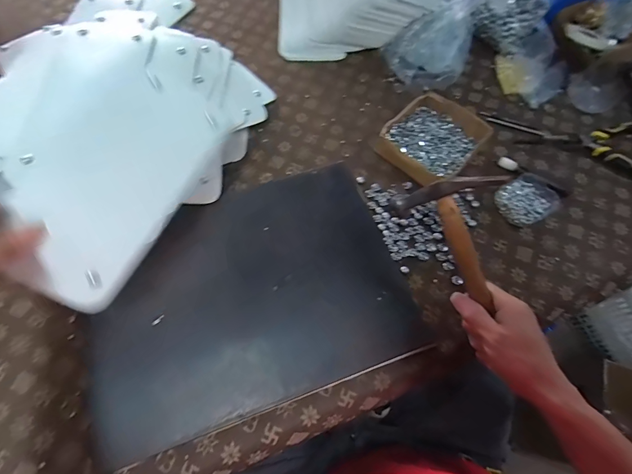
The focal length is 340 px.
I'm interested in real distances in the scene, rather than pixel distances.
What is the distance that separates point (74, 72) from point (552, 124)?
2.468 feet

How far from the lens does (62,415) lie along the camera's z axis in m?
0.38

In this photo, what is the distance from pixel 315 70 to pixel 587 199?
49.2 cm

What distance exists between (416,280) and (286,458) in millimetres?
317

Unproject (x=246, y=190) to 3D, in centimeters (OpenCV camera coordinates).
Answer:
(-10.5, -7.0, 51.7)

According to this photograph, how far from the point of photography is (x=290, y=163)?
54.2 cm

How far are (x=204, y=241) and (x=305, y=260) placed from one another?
141mm

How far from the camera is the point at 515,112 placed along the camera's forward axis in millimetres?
580

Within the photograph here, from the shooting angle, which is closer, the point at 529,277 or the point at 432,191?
the point at 432,191

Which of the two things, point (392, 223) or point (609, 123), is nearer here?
point (392, 223)

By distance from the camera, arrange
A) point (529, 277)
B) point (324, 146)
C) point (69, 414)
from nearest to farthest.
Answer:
point (69, 414), point (529, 277), point (324, 146)

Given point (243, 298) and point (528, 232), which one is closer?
point (243, 298)

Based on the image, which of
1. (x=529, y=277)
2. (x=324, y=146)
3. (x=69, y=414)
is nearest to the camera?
(x=69, y=414)

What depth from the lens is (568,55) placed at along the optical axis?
63.3 centimetres

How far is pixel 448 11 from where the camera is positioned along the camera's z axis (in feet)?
1.85

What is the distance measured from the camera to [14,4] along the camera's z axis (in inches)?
25.83

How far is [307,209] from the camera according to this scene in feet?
1.63

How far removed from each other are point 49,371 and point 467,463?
0.54 meters

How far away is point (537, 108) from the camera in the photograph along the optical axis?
59.3cm

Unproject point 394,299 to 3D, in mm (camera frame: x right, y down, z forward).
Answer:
(103, 83, 452)

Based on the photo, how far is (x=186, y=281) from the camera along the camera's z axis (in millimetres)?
446

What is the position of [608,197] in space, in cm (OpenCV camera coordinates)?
(44.8, -6.1, 52.7)

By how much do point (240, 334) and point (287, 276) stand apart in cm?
9.3
